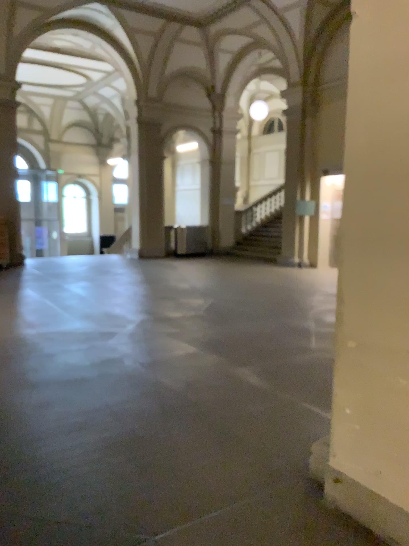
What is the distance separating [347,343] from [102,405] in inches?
84.4

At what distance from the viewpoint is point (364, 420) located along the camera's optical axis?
2.23 metres

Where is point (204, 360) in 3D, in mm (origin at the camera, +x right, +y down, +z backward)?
(-9, 908, -4707)

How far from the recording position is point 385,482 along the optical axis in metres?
2.15

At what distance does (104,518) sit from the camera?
2328mm

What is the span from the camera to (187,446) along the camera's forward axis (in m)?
3.04

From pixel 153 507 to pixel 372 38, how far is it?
8.27ft

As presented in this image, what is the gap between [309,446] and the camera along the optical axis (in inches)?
119

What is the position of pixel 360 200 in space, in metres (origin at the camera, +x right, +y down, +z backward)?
(0.73, -0.33, -2.18)

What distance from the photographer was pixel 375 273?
83.6 inches

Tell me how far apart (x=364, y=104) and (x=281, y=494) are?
2.05 m

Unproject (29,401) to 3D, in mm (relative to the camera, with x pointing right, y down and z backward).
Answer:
(-1409, 1039, -3703)

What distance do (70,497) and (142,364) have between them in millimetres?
2095

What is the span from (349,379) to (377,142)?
114cm

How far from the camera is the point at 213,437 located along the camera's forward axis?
3158 mm

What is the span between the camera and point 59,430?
3.21 metres

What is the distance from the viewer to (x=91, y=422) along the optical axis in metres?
3.34

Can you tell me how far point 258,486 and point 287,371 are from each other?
75.1 inches
